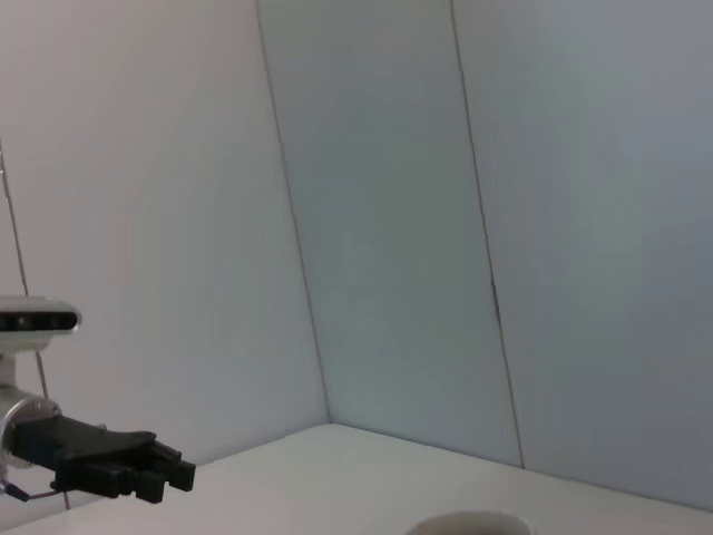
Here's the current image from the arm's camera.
Prompt: pixel (485, 194) further than 100 cm from cam
Return a boolean.
Response: false

Prompt: Can you tell if pixel (427, 83) is closer to the camera than pixel (129, 148)? Return a boolean.
Response: true

Prompt: how far away is pixel (530, 372) from the camera in this shot
(in cm) Digits only.
Response: 68.2

Prompt: What distance is pixel (343, 59) from the camera at, in cm? Digits only.
Response: 85.7

Prompt: Tell me the distance from the viewpoint to pixel (552, 132). (in cm) Digits only.
Response: 61.2

Prompt: I'd like the distance from the camera to pixel (108, 140). (in cm) Digits only.
Response: 90.1

Prompt: What distance separates pixel (108, 140) from pixel (552, 132), in cm? Digits only.
Response: 58.6

